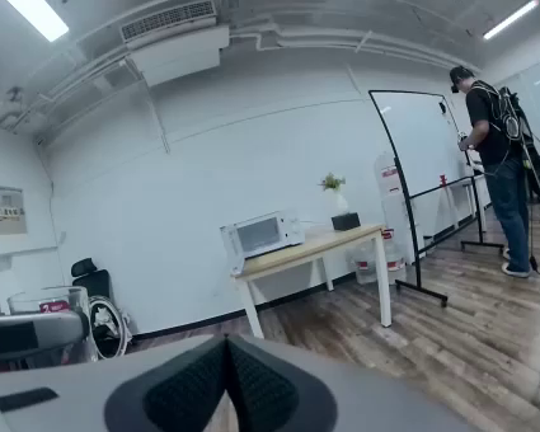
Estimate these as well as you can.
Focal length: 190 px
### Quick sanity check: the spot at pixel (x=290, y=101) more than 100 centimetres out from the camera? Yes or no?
Yes.

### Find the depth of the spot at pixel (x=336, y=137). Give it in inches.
About 93.2 inches.

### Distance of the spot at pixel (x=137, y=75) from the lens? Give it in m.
About 1.800 metres.

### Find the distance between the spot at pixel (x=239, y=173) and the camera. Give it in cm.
About 211.5 centimetres.

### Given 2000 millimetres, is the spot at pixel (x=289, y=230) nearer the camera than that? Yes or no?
Yes.

